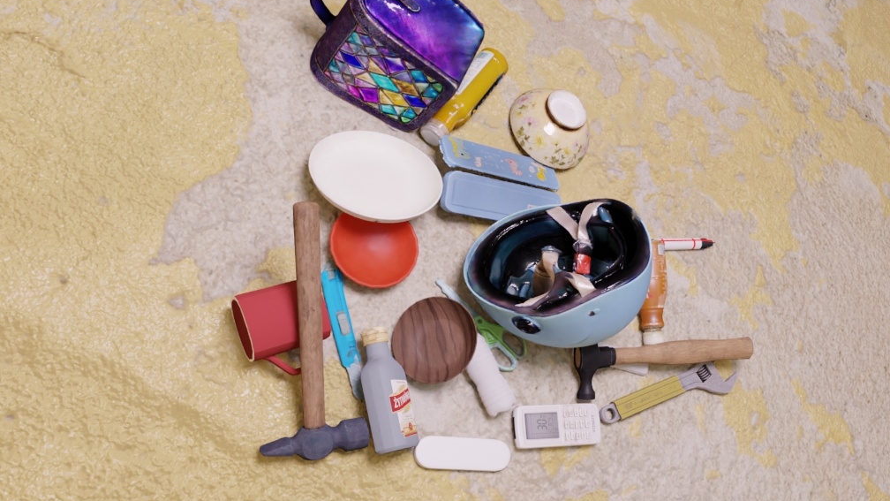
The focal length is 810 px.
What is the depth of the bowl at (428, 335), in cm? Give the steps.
Edge pixels: (434, 296), (434, 383)
Physical size parallel to the image plane ≈ 11.9 cm
Apparent size = 383 - 296 = 87 px
Depth = focal length · physical size / apparent size = 810 · 11.9 / 87 = 110.8 cm
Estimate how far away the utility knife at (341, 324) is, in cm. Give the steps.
Edge pixels: (328, 264), (358, 399)
Physical size parallel to the image plane ≈ 18.5 cm
Apparent size = √((358 - 328)² + (399 - 264)²) = 138 px
Depth = focal length · physical size / apparent size = 810 · 18.5 / 138 = 108.6 cm
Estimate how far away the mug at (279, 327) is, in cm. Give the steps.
Edge pixels: (236, 327), (331, 327)
Physical size parallel to the image plane ≈ 11.8 cm
Apparent size = 331 - 236 = 95 px
Depth = focal length · physical size / apparent size = 810 · 11.8 / 95 = 100.6 cm
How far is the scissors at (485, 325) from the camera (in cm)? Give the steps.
Edge pixels: (438, 278), (508, 371)
Physical size parallel to the image plane ≈ 16.9 cm
Apparent size = √((508 - 438)² + (371 - 278)²) = 116 px
Depth = focal length · physical size / apparent size = 810 · 16.9 / 116 = 118.0 cm
